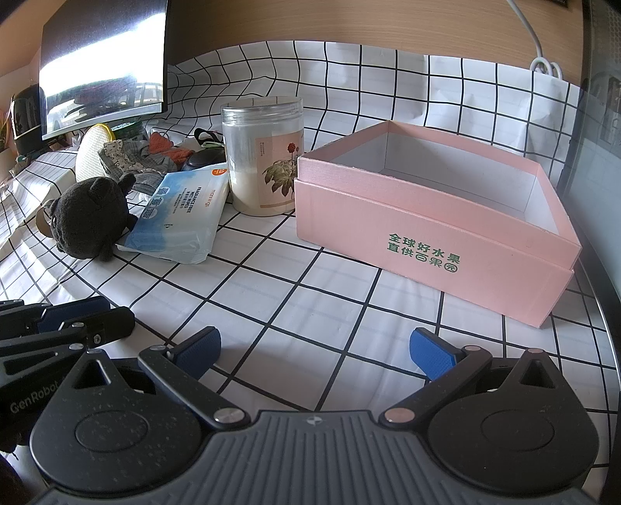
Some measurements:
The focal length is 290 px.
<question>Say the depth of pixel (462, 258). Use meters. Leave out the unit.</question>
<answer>0.161</answer>
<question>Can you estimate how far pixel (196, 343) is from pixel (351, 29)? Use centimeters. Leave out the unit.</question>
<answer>42.1</answer>
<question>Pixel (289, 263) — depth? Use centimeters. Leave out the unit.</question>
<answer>20.9</answer>
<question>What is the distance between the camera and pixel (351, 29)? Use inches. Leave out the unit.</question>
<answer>12.0</answer>
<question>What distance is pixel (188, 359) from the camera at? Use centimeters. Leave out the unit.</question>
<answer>9.4</answer>
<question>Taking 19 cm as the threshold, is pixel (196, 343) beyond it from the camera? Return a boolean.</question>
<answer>False</answer>
